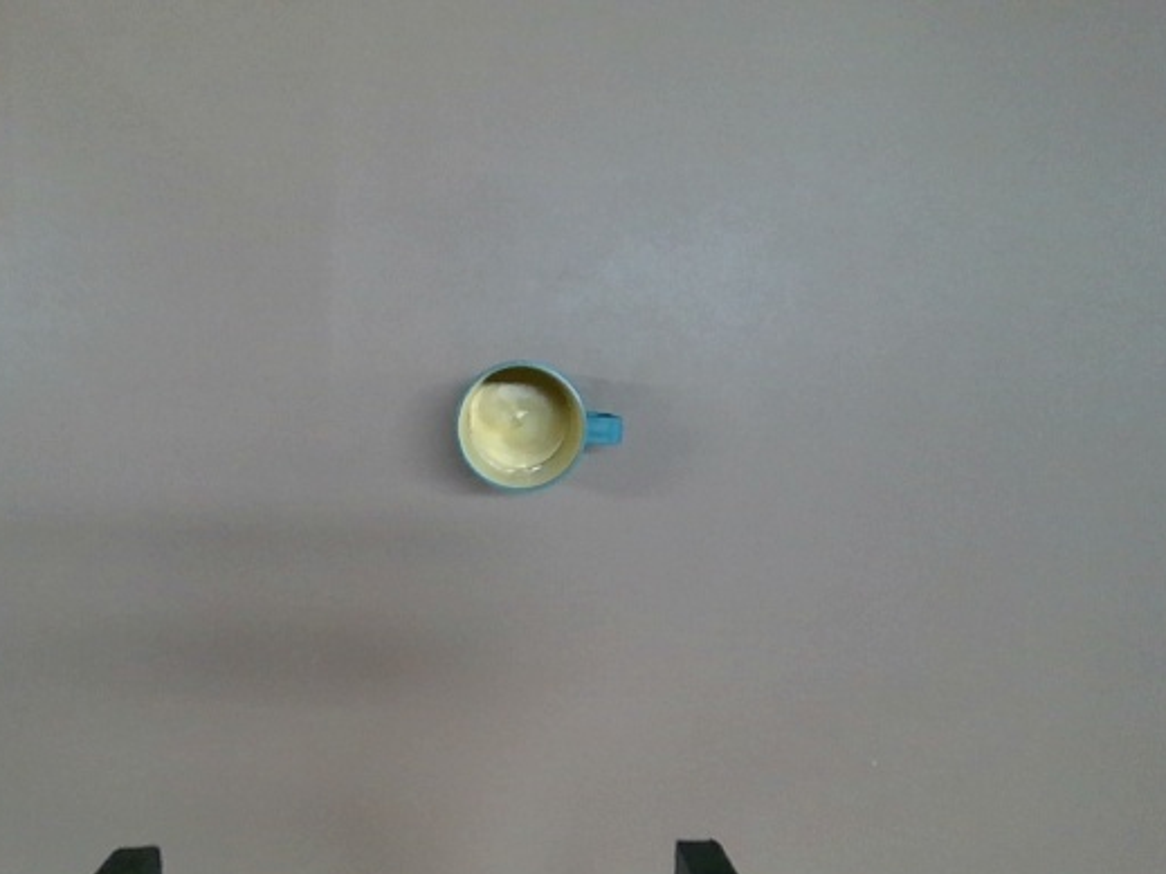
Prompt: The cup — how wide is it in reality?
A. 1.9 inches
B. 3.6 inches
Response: B. 3.6 inches

